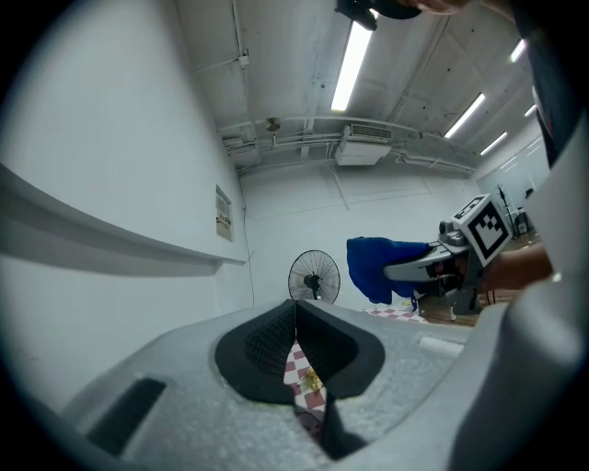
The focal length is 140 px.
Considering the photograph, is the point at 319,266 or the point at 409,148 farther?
the point at 409,148

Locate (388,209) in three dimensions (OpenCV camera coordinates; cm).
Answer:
(183.1, -45.0, 238.0)

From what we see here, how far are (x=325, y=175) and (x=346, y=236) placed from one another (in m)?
1.229

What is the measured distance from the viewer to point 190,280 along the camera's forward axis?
854 millimetres

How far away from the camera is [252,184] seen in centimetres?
238.1

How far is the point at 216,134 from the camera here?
1402 mm

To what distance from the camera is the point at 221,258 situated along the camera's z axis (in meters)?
1.223

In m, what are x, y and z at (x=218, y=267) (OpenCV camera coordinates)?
(-0.770, 0.355, 1.287)

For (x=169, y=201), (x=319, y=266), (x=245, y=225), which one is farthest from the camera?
(x=245, y=225)

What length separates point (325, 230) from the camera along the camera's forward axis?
221.8 centimetres

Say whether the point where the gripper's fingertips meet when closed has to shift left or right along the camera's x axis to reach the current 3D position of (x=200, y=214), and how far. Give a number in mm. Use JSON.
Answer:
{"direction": "left", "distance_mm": 717}

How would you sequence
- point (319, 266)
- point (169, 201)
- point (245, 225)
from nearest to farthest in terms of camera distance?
point (169, 201)
point (319, 266)
point (245, 225)

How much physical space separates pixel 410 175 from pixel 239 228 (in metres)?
3.936

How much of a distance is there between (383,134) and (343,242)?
197.2 cm

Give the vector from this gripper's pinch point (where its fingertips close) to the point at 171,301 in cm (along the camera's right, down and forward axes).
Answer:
(-74.0, 35.9, 50.6)

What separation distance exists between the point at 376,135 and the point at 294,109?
1369 mm

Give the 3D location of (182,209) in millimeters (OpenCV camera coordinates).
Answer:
(-687, -142, 714)

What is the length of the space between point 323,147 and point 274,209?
4.932ft

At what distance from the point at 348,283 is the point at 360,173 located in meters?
2.141

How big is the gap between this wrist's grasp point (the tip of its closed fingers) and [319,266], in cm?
181.2

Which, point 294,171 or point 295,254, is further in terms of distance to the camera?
point 294,171

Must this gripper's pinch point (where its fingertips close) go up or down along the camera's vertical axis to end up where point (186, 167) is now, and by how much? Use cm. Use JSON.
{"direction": "up", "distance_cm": 50.8}

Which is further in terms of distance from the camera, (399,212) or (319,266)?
(399,212)

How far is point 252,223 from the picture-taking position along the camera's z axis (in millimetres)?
2204

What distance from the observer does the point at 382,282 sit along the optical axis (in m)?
0.200

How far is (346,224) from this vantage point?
7.419 feet

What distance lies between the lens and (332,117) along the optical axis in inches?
59.55
